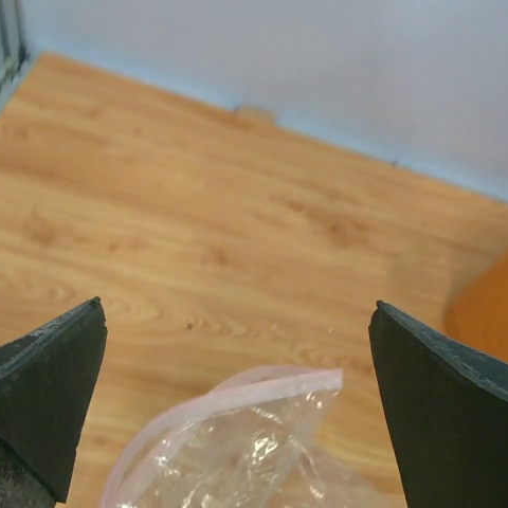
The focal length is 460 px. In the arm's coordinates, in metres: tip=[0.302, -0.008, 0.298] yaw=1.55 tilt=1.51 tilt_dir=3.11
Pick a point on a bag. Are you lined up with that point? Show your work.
Bag: pixel (222, 452)
Spot straight below the gripper: (166, 442)
Offset right in the image ~ 0.053 m
Offset up in the image ~ 0.011 m (as if seen from straight overhead; perspective puts the point's pixel below the landing spot)
Image right, in the arm's axes = (cos(yaw), sin(yaw)) = (cos(1.55), sin(1.55)) = (0.021, 1.000)
Image up, in the arm's axes = (-sin(yaw), cos(yaw)) = (-1.000, 0.021)
Move = offset right * image right + offset up * image up = 0.053 * (0.021, 1.000) + 0.011 * (-1.000, 0.021) = (-0.010, 0.053) m
Target = tip + move = (0.302, -0.008) + (-0.010, 0.053) = (0.292, 0.045) m
Length of the move = sqrt((-0.010)**2 + 0.053**2) = 0.054 m
Lined up (within 0.02 m)? 0.054 >= 0.02, so no
